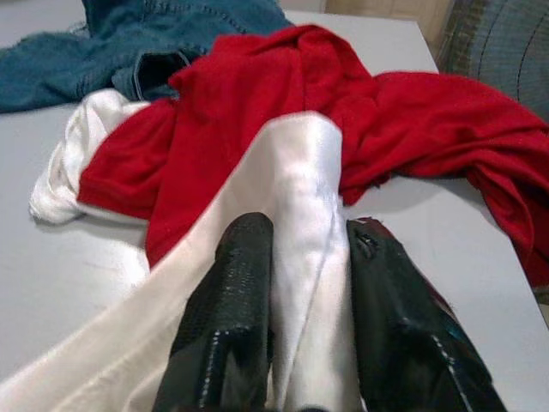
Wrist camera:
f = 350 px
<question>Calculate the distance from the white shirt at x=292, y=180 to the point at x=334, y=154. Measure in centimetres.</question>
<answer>approx. 2.0 cm</answer>
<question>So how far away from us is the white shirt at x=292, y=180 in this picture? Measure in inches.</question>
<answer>approx. 3.5 in</answer>
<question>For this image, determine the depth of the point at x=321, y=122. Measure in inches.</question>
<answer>approx. 4.0 in</answer>
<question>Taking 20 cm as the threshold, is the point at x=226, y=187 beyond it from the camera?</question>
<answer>no</answer>
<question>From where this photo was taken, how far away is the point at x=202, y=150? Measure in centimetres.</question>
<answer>approx. 20.7 cm</answer>
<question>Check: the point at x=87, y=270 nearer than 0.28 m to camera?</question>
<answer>yes</answer>
